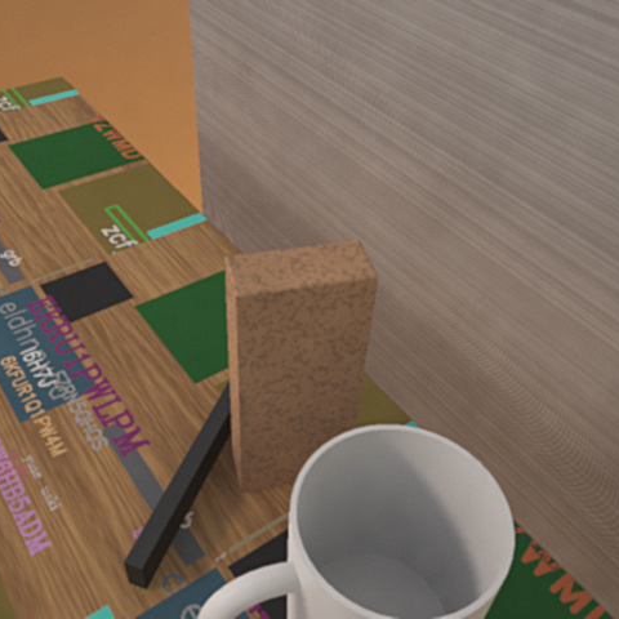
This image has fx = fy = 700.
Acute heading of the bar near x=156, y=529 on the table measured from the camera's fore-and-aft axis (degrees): 16°
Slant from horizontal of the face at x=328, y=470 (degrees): 90°
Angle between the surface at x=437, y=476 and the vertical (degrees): 1°
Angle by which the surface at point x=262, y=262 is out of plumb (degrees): 90°
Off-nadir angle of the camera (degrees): 47°
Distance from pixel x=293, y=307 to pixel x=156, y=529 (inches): 4.7 in
